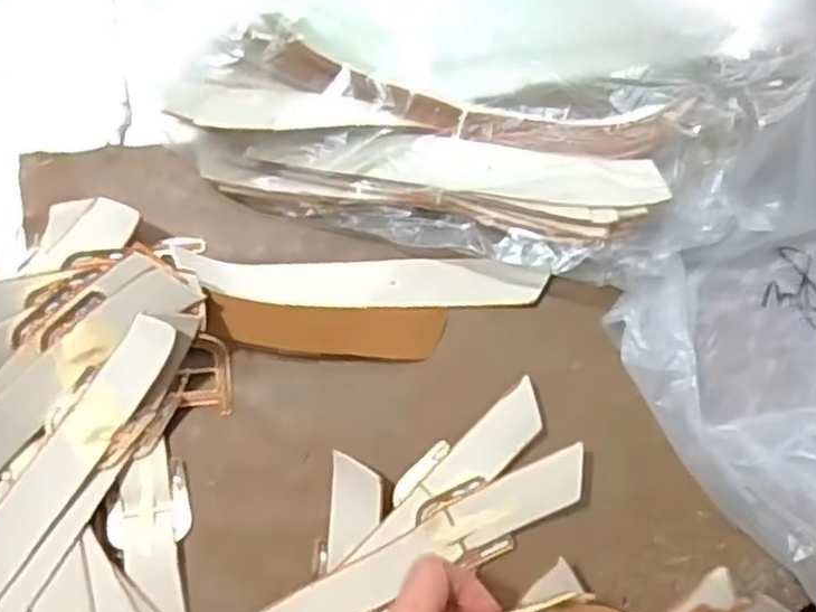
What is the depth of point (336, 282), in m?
0.470
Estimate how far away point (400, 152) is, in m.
0.435
